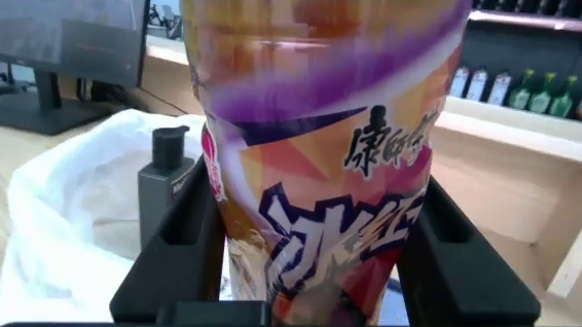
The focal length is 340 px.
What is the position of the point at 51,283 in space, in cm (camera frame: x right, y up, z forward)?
(-19.3, -9.7, 26.5)

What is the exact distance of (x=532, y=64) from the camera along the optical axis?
166.3 centimetres

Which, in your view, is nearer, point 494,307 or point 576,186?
point 494,307

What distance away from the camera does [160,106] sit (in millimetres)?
758

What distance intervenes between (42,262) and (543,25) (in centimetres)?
206.4

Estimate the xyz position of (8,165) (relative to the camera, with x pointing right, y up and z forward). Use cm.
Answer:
(-43.8, -0.3, 50.2)

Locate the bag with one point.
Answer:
[66,228]

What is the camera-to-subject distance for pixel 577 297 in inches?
15.72

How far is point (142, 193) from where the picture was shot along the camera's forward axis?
32.8 centimetres

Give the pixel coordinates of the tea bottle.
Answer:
(328, 146)

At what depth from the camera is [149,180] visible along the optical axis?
321 millimetres

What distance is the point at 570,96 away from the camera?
62.37 inches

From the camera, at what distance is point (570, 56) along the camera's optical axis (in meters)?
1.586

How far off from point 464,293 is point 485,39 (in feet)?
6.646

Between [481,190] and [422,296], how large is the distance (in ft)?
1.605

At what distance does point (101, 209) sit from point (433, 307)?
40.5cm

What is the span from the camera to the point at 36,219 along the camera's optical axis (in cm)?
28.8

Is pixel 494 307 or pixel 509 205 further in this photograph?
pixel 509 205

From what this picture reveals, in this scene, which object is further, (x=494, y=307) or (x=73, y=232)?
(x=73, y=232)
